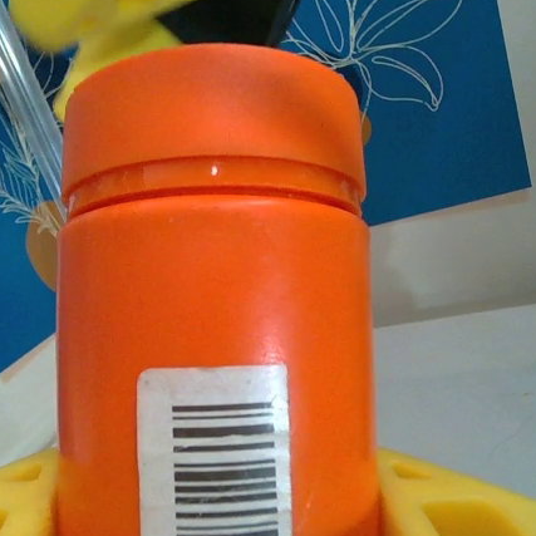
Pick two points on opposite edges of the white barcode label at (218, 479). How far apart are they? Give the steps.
Real span ≈ 1.8 cm
Opposite edges: (140, 482), (290, 478)
Apparent span = √((290 − 140)² + (482 − 478)²) = 150 px
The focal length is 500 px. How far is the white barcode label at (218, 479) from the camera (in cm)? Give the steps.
Distance from the camera = focal length × real span ÷ apparent span = 500 × 1.8 ÷ 150 = 6.0 cm
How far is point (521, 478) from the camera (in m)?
0.363
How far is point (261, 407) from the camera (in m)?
0.060
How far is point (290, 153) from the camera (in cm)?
6.4
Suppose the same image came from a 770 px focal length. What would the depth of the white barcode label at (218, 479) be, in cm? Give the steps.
Distance from the camera = focal length × real span ÷ apparent span = 770 × 1.8 ÷ 150 = 9.2 cm
